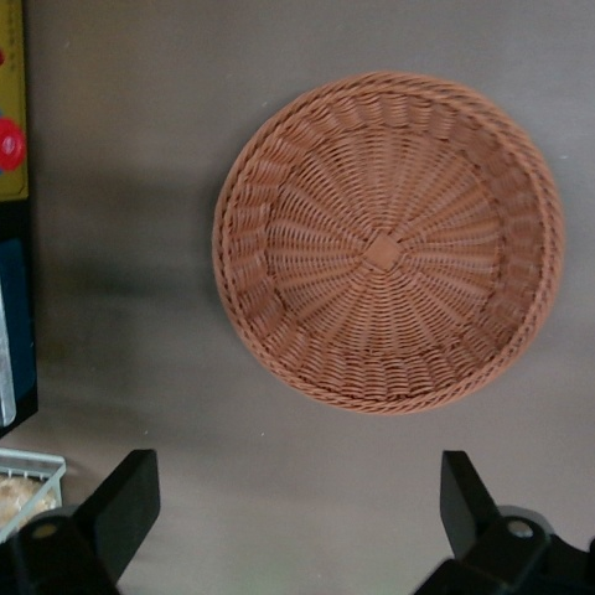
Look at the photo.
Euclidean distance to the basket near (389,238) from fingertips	30.0 cm
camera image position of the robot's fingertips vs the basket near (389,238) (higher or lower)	lower
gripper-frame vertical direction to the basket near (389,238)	up
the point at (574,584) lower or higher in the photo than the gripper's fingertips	lower
